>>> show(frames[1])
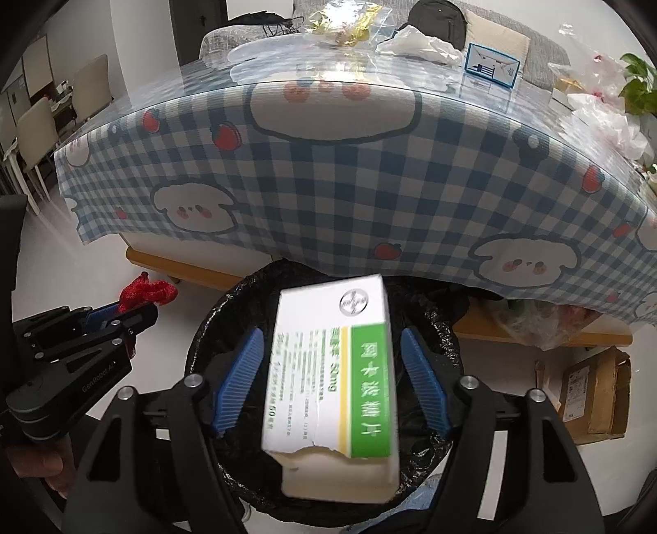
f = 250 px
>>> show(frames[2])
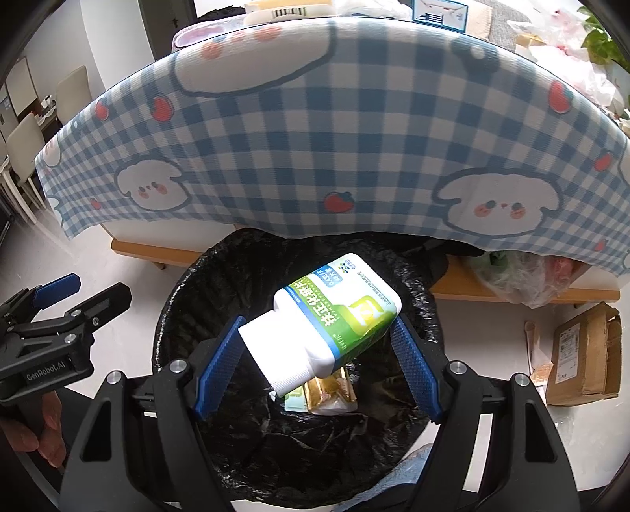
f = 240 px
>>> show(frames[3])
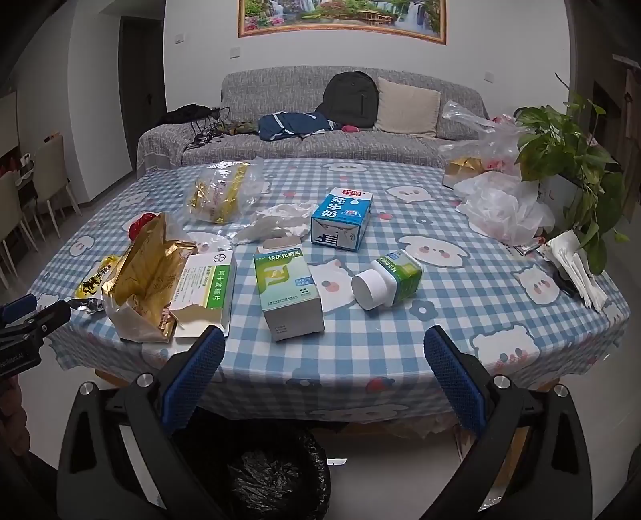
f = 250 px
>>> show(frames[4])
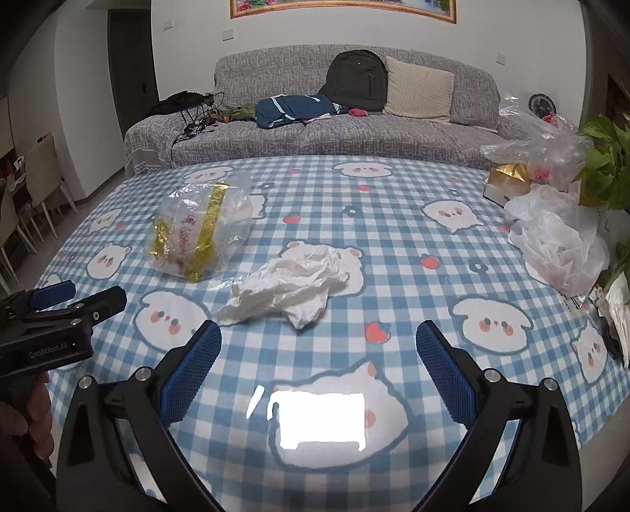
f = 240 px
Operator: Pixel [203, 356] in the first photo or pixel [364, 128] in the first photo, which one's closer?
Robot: Pixel [364, 128] in the first photo
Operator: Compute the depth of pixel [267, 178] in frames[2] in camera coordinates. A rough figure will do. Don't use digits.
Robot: One hundred seventy-five millimetres
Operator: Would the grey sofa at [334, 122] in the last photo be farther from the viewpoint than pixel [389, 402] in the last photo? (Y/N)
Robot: Y
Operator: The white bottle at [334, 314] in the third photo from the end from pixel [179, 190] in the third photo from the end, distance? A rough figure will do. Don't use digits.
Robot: Two hundred millimetres
